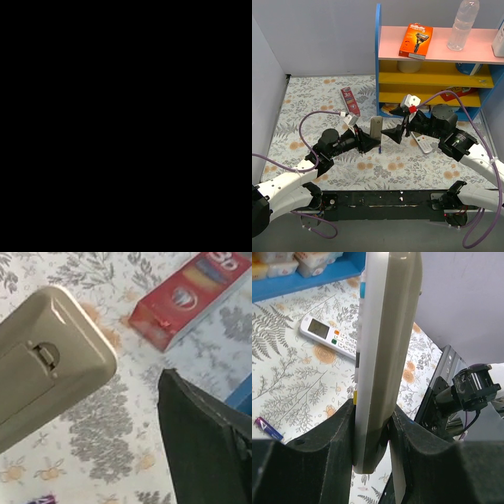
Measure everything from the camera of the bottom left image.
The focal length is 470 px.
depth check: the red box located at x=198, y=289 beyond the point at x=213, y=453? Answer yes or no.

Yes.

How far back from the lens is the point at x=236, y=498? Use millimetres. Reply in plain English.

From the viewpoint of this photo, the point at x=236, y=498 is 99 millimetres away.

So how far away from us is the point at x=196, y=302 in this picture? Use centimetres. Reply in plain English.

Along the camera's viewing axis, the point at x=196, y=302 is 54.2 centimetres out.

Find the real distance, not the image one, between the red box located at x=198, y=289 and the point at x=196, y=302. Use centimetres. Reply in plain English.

The direct distance between the red box located at x=198, y=289 and the point at x=196, y=302 works out to 2.1 centimetres.

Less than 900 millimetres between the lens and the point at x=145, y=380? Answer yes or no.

Yes.

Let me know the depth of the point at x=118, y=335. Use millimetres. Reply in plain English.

The point at x=118, y=335 is at a depth of 543 millimetres.

